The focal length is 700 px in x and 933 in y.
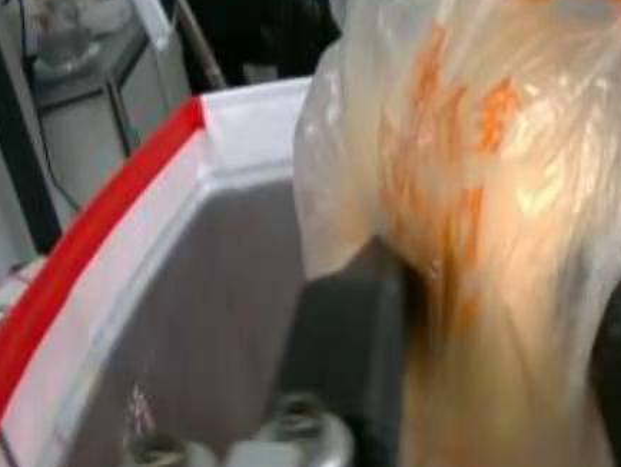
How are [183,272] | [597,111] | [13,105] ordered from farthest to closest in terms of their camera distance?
[13,105] → [183,272] → [597,111]

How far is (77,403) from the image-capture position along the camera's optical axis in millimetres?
199

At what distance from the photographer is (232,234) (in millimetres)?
298

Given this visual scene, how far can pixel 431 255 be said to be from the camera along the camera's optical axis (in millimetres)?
114

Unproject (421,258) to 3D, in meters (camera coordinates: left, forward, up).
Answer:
(-0.019, 0.115, -0.003)

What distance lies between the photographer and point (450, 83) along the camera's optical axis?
4.49 inches

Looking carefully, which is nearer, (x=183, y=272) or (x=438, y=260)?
(x=438, y=260)

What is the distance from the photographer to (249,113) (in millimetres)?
309

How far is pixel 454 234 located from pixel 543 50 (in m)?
0.027

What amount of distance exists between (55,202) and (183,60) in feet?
3.851

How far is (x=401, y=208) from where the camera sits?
118 millimetres

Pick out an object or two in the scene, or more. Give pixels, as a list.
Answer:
- small bag (518, 162)

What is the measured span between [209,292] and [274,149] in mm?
53

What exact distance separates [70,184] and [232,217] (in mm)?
1575

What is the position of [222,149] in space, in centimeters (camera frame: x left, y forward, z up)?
(3.6, 30.6, 2.6)

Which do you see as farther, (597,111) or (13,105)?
(13,105)

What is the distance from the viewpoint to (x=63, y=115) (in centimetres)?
176.8

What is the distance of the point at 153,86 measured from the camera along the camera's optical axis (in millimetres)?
2208
